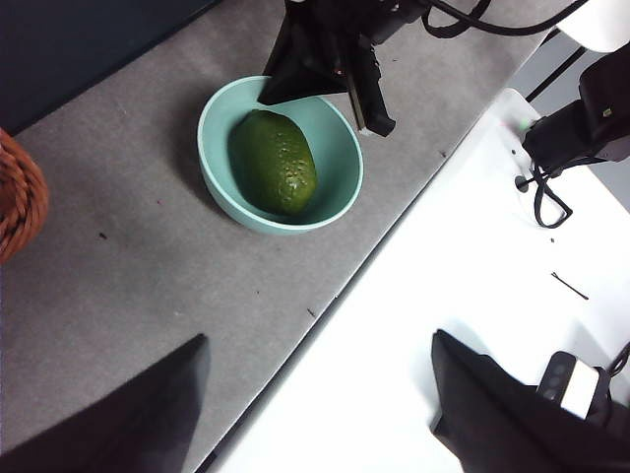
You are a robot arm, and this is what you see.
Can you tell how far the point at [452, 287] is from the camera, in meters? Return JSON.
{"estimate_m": 0.415}

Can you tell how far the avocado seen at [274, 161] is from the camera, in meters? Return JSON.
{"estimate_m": 0.319}

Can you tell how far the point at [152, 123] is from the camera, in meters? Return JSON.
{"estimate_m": 0.337}

